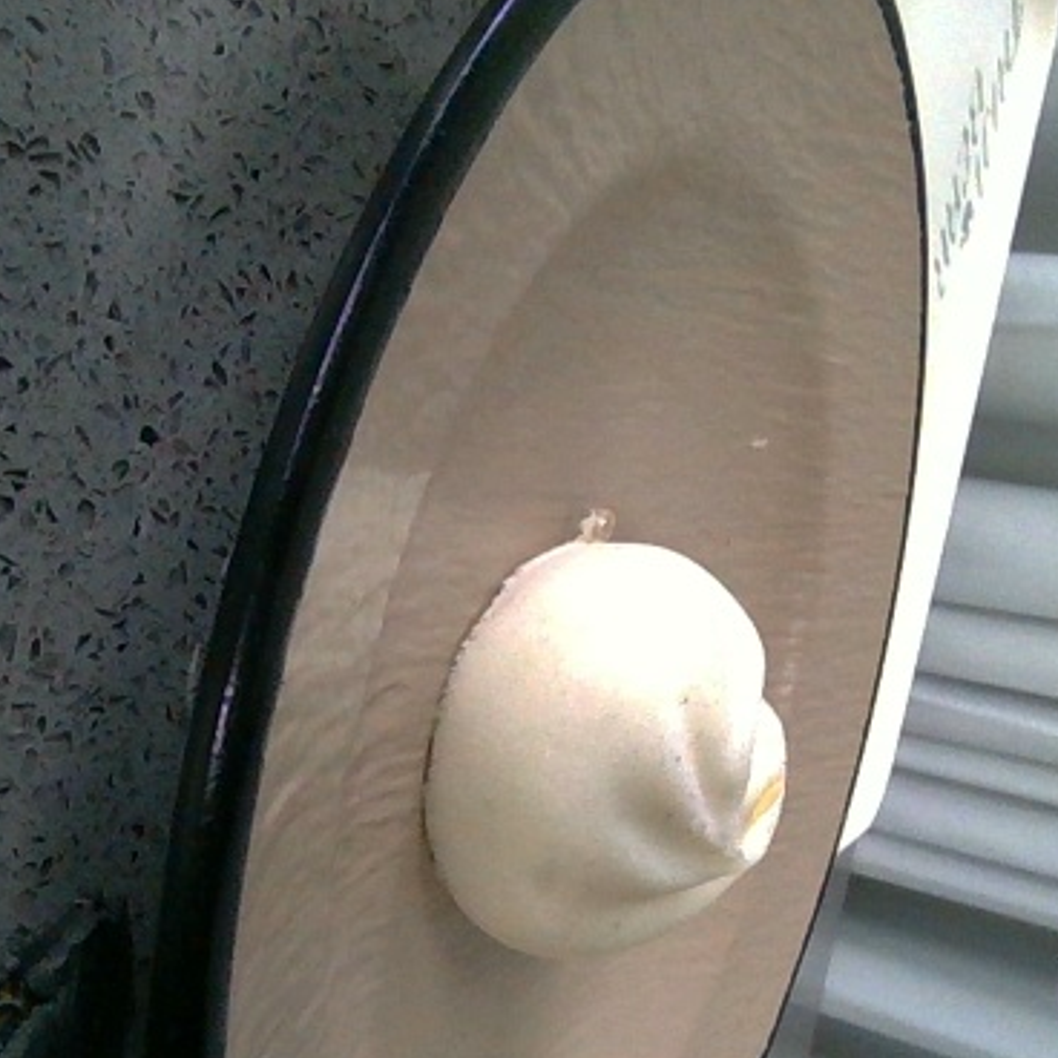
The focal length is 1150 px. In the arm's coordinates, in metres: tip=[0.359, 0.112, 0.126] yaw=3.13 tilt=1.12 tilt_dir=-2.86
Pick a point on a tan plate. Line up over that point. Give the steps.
Tan plate: at (662, 314)
Where the gripper would land: (63, 806)
Offset right in the picture ≈ 0.089 m
Offset up in the picture ≈ 0.056 m
Picture right, in the arm's axes = (cos(yaw), sin(yaw)) = (cos(3.13), sin(3.13)) = (-1.000, 0.012)
Picture up, in the arm's axes = (-sin(yaw), cos(yaw)) = (-0.012, -1.000)
Move = offset right * picture right + offset up * picture up = 0.089 * (-1.000, 0.012) + 0.056 * (-0.012, -1.000) = (-0.090, -0.055) m
Target = tip + move = (0.359, 0.112) + (-0.090, -0.055) = (0.269, 0.057) m
Distance to move = sqrt((-0.090)^2 + (-0.055)^2) = 0.105 m
Lined up to begin with (within 0.02 m)? 0.105 >= 0.02, so no
